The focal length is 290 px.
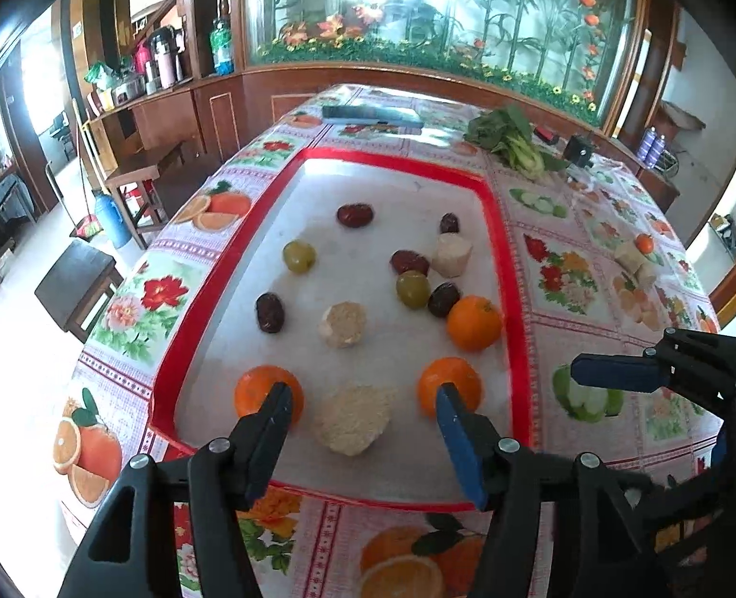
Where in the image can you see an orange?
(268, 394)

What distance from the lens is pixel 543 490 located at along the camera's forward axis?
0.059m

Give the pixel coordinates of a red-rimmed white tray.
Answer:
(187, 323)

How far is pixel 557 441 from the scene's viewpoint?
0.150 metres

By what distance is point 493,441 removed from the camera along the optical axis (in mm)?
77

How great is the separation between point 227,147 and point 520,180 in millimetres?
1376

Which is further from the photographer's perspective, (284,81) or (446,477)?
(284,81)

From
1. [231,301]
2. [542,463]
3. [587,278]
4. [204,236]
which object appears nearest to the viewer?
[542,463]

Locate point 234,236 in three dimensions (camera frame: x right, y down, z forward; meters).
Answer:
(-0.097, -0.046, 0.196)

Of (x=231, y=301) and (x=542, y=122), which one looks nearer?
(x=231, y=301)

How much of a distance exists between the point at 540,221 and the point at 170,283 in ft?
1.233

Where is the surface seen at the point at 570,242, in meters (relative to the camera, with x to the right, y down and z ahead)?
(0.232, -0.067, 0.277)

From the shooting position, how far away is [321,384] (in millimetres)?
164

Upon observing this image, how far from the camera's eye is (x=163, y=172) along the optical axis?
3.127ft

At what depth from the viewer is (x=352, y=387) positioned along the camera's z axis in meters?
0.134

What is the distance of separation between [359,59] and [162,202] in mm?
966

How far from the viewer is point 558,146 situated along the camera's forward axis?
0.491m

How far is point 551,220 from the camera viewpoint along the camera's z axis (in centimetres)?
29.6

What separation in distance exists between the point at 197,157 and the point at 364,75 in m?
0.874

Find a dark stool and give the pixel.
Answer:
(77, 284)
